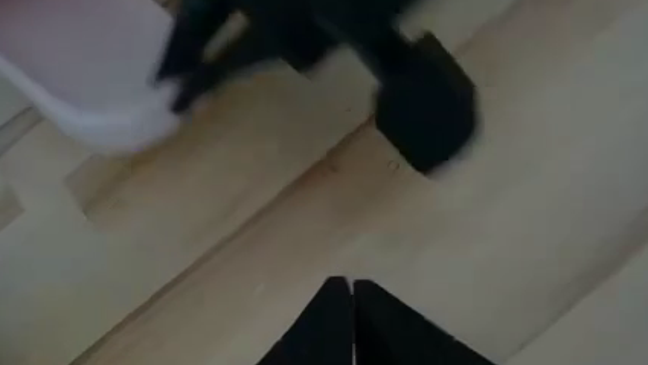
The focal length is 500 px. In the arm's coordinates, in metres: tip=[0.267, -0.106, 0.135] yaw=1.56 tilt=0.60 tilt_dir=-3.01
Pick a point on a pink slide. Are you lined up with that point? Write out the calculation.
Pink slide: at (52, 17)
Going straight down, the gripper lands at: (356, 327)
Gap right in the image ≈ -0.169 m
Gap up in the image ≈ 0.175 m
Image right, in the arm's axes = (cos(yaw), sin(yaw)) = (cos(1.56), sin(1.56)) = (0.011, 1.000)
Image up, in the arm's axes = (-sin(yaw), cos(yaw)) = (-1.000, 0.011)
Move = gap right × image right + gap up × image up = -0.169 × (0.011, 1.000) + 0.175 × (-1.000, 0.011) = (-0.177, -0.167) m
New position = tip + move = (0.267, -0.106) + (-0.177, -0.167) = (0.090, -0.273) m
Distance to move = √((-0.177)² + (-0.167)²) = 0.243 m
Lined up (within 0.02 m)? 0.243 ≥ 0.02, so no
